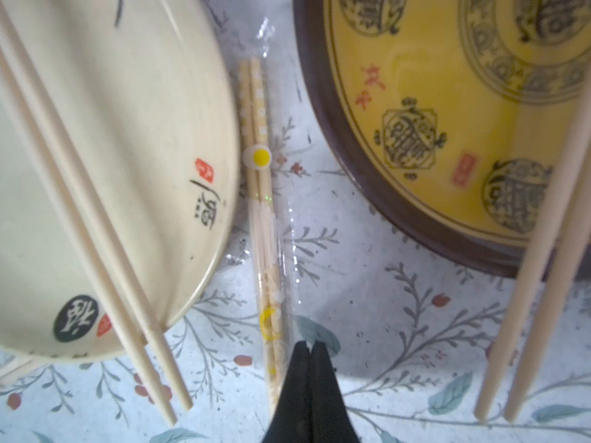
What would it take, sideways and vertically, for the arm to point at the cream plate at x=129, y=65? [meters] Before approaching the cream plate at x=129, y=65, the arm must first move 0.065 m left and 0.094 m up.
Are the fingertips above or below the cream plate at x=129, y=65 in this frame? In the frame, the fingertips are below the cream plate at x=129, y=65.
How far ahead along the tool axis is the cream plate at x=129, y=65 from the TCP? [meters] The along-axis distance from the fingertips to the cream plate at x=129, y=65 works out to 0.038 m.
